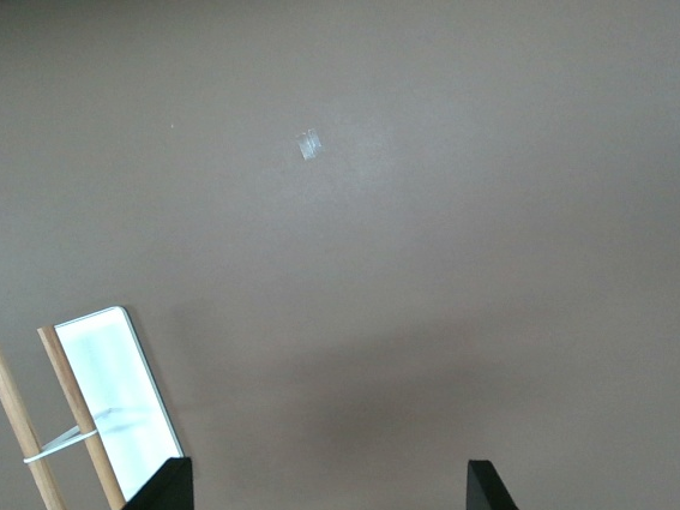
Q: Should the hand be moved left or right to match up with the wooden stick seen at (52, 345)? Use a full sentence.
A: To grasp the wooden stick seen at (52, 345), the jaws have to slide left.
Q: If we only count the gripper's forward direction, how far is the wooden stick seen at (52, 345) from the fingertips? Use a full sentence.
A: The gripper's remaining advance to be level with the wooden stick seen at (52, 345) is 299 millimetres.
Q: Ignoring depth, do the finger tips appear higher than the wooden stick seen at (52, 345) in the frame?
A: No.
